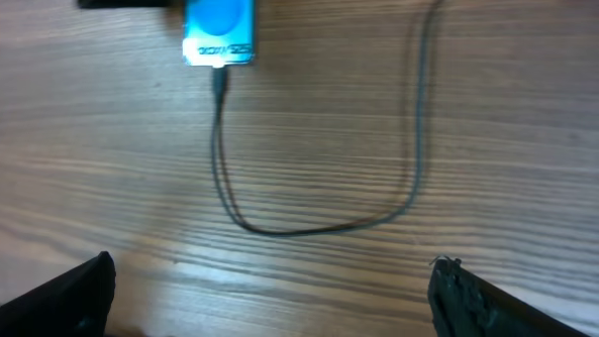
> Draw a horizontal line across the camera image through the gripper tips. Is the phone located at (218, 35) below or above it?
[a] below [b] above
b
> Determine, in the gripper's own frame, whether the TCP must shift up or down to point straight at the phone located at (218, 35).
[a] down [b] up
b
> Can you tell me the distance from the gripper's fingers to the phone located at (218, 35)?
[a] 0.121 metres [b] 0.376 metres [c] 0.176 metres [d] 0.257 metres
d
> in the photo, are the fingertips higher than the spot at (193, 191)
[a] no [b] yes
a
